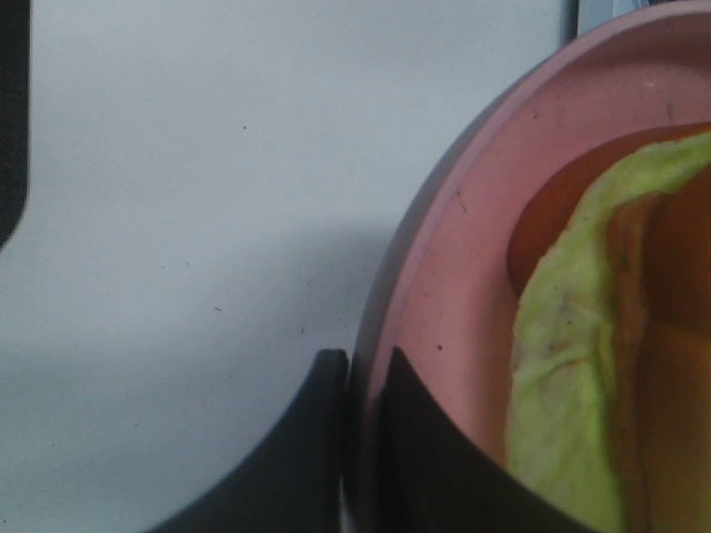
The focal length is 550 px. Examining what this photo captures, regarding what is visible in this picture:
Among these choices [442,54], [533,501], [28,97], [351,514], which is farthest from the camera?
[442,54]

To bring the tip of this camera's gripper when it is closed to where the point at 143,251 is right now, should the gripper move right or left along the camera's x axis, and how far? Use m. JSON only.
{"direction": "left", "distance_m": 0.107}

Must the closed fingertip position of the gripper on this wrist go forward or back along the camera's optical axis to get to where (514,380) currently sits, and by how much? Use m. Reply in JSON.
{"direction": "forward", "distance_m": 0.021}

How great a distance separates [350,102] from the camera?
34.0cm

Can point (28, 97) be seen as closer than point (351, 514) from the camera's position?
No

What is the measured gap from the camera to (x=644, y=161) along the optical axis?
0.461ft

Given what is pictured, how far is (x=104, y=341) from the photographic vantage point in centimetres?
27.4

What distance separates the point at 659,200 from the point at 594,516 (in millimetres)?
80

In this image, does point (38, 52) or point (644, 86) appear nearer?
point (644, 86)

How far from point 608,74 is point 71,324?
9.76 inches

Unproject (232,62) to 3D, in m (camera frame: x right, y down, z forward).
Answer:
(-0.066, -0.098, 0.300)

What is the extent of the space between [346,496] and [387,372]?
2.3 cm

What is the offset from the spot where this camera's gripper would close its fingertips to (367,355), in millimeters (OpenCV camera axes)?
(2, -10, -16)

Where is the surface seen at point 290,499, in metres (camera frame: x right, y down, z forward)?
(-0.008, 0.030, 0.065)

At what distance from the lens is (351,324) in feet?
1.147

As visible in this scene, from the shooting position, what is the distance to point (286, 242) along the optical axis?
1.058ft

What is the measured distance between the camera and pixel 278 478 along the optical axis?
0.071 metres

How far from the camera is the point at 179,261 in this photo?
0.955 ft

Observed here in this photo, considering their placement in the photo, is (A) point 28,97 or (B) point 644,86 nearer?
(B) point 644,86

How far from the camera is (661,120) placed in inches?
6.10

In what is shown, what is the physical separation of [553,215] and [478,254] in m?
0.022

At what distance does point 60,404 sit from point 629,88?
26.9 centimetres

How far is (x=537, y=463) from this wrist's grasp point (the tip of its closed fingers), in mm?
55

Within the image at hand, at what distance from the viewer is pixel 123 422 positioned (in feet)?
0.921

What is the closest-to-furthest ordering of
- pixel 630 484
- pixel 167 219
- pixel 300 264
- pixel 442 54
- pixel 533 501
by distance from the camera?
1. pixel 533 501
2. pixel 630 484
3. pixel 167 219
4. pixel 300 264
5. pixel 442 54

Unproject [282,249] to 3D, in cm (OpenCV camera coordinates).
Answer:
(-4.2, 0.2, 32.2)

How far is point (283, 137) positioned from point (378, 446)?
0.247 m
